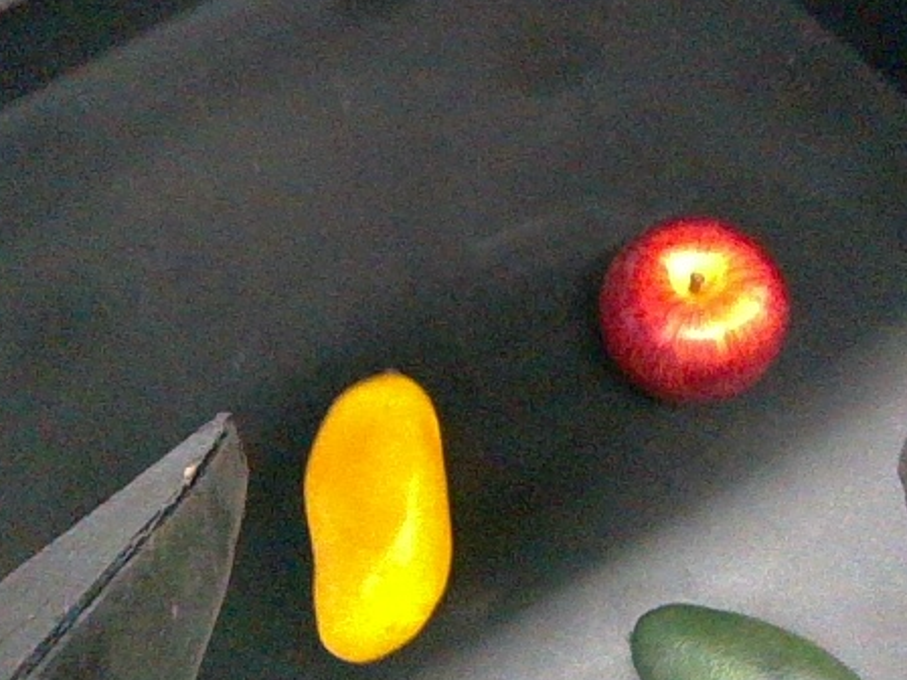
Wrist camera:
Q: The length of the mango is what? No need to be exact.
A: 0.11 meters.
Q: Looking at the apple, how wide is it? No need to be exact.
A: 0.08 meters.
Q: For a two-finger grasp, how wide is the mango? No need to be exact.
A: 0.06 meters.
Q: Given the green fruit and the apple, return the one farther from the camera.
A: The apple.
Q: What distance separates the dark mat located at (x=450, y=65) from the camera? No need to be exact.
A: 0.50 meters.
